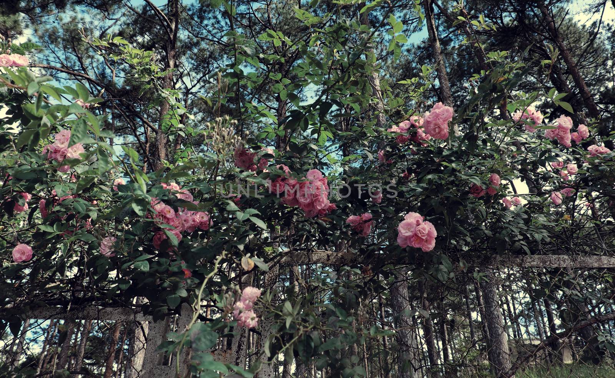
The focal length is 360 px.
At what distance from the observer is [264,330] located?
61.9 inches

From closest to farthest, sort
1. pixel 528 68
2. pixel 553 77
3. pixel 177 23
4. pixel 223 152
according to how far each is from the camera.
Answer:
pixel 223 152 < pixel 528 68 < pixel 177 23 < pixel 553 77

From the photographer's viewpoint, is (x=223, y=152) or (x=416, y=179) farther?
(x=416, y=179)

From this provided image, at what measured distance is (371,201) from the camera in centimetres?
177

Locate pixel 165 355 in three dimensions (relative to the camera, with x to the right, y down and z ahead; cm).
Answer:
(-65, 76, 164)

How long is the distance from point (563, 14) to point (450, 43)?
1951mm

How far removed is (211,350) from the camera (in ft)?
4.95

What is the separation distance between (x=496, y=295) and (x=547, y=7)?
17.6 ft

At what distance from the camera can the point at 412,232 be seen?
143cm

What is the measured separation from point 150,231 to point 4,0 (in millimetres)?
5334

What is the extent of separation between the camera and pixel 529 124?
168 cm

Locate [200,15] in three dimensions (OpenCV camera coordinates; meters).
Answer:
(-1.96, -3.16, 6.59)

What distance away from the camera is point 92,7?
518 centimetres

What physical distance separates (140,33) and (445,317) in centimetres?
593

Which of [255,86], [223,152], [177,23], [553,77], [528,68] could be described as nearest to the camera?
[223,152]

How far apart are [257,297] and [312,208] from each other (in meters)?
0.43

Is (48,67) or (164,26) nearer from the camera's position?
(48,67)

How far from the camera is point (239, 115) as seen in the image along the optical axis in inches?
65.4

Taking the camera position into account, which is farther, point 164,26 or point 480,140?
point 164,26

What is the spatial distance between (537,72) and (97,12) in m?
7.40

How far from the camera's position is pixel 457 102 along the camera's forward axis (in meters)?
7.79

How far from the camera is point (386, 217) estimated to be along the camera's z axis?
1712 millimetres

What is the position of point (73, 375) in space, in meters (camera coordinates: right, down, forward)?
(-1.44, 1.15, 2.23)
